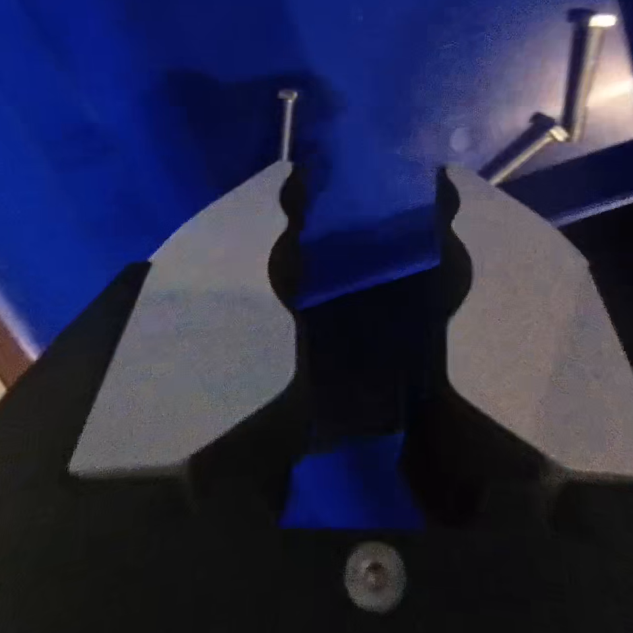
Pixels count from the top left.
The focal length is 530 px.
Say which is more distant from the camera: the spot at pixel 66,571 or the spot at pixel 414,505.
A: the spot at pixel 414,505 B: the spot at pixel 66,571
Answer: A
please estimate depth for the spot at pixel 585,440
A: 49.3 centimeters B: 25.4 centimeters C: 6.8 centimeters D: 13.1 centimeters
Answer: C
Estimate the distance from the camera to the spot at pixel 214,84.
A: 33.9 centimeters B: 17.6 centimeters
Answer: B
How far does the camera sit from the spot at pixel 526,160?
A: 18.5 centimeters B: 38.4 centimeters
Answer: A
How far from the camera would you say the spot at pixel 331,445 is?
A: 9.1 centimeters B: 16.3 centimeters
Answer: B
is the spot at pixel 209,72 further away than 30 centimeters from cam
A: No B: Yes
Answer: A
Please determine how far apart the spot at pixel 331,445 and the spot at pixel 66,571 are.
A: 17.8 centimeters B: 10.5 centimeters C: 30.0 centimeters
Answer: B
